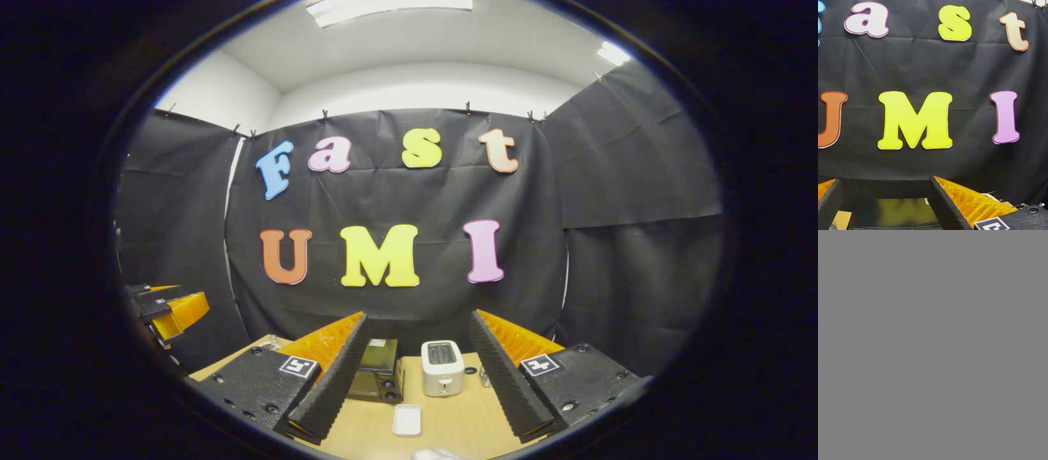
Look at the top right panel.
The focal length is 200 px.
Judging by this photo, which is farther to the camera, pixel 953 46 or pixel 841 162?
pixel 953 46

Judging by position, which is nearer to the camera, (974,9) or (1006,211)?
(1006,211)

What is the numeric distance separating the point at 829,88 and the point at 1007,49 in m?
0.930

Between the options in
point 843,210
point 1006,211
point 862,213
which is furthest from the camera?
point 843,210

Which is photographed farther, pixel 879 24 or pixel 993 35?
pixel 993 35

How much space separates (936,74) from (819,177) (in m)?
0.761

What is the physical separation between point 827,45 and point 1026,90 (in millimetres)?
1034

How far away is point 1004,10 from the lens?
0.957m

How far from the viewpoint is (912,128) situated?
84.8cm

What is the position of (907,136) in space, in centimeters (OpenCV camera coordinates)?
(-11.0, 10.8, 83.9)

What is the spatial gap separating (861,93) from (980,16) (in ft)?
2.711

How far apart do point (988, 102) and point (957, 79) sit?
202 millimetres

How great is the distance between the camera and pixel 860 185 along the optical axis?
29.69 inches

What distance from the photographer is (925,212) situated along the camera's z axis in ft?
1.696

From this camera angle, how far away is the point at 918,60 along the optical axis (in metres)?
0.867

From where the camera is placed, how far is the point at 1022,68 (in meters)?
0.936

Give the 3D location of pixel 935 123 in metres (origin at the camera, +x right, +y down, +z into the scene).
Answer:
(0.013, 0.042, 0.878)

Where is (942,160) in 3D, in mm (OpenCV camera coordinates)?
(49, 235, 860)

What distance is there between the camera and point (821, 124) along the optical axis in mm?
733

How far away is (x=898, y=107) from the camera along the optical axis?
2.743 ft

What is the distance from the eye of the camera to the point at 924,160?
841mm

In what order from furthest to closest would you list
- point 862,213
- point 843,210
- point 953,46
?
1. point 953,46
2. point 843,210
3. point 862,213

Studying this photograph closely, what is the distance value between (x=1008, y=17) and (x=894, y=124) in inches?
36.81
